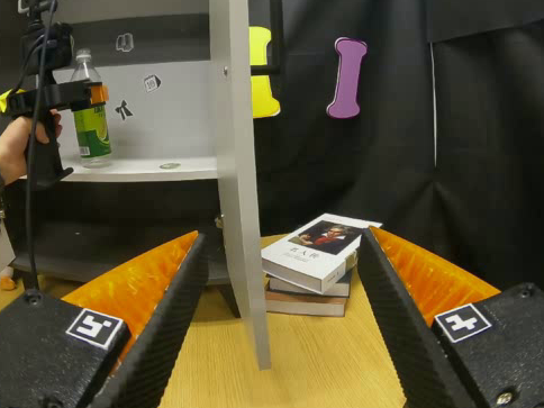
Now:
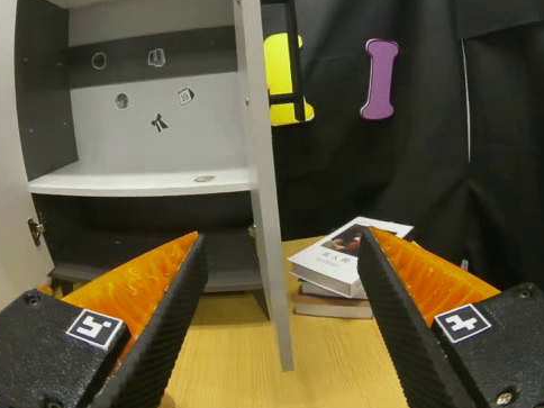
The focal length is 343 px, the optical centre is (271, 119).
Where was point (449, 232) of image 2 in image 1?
[416, 232]
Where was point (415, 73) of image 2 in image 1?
[382, 74]
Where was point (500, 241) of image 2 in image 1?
[467, 242]
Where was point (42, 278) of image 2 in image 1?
[2, 268]
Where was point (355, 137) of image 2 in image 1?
[321, 135]
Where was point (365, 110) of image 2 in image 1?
[332, 108]
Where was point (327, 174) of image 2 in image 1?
[292, 171]
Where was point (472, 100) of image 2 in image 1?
[439, 102]
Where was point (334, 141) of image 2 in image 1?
[299, 137]
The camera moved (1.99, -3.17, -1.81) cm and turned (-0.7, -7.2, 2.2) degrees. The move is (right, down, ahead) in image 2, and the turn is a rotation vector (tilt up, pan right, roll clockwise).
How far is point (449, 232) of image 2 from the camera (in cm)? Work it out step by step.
Match in image 1: (416, 232)
Lens distortion: too large to triangulate
Depth by eye ≈ 110.1 cm
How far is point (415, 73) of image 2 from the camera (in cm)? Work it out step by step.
Match in image 1: (382, 74)
Lens distortion: too large to triangulate
Depth by eye ≈ 106.2 cm
